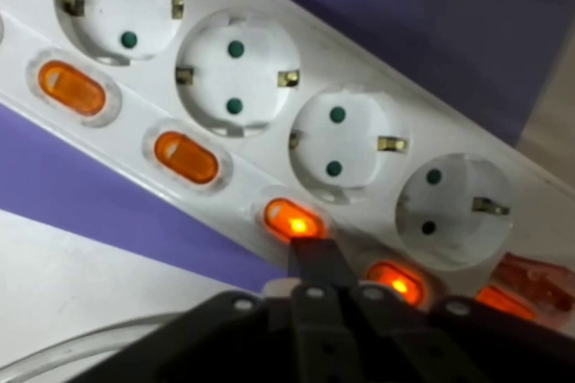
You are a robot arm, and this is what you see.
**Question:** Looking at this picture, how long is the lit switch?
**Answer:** Approximately 0.8 inches

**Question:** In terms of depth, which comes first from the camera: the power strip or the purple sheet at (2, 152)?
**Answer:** The power strip

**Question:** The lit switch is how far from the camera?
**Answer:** Approximately 6.8 inches

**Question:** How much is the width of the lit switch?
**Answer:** Approximately 0.5 inches

